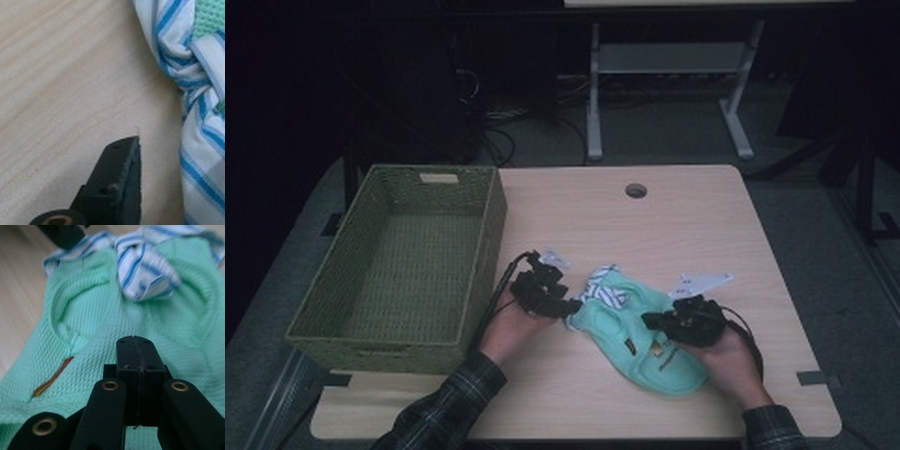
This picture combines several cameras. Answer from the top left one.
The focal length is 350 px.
Q1. Please verify whether the lens is less than 6.6 cm from the spot at pixel (x=165, y=58). (Y/N)
A1. N.

Q2. Report the depth value at the spot at pixel (x=170, y=122). Use centimeters.
A2. About 13.8 cm.

Q3. How far off is the spot at pixel (x=224, y=125) from the spot at pixel (x=155, y=222)? Use centimeters.
A3. About 4.5 cm.

Q4. How far is the spot at pixel (x=213, y=97) from me, looking through this camera? Use centimeters.
A4. About 10.8 cm.

Q5. Please tell me the depth of the spot at pixel (x=155, y=222) as seen from the camera. Use centimeters.
A5. About 12.1 cm.

Q6. Distance between the spot at pixel (x=213, y=97) and the spot at pixel (x=94, y=139) please
Use centimeters.
A6. About 5.0 cm.

